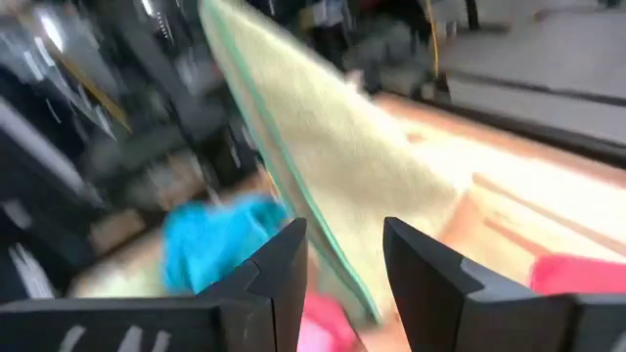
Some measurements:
Project the fingertip-to-teal towel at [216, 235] vector onto the approach axis: how long is it?
A) 0.292 m
B) 0.157 m
Answer:
A
If I wanted my jaws lined up with the teal towel, how far would I slide sideways?
A) right 0.154 m
B) left 0.154 m
Answer:
B
Robot, how far up or down in your own frame do you need to shift to line up with the teal towel?
A) up 0.176 m
B) down 0.176 m
Answer:
B
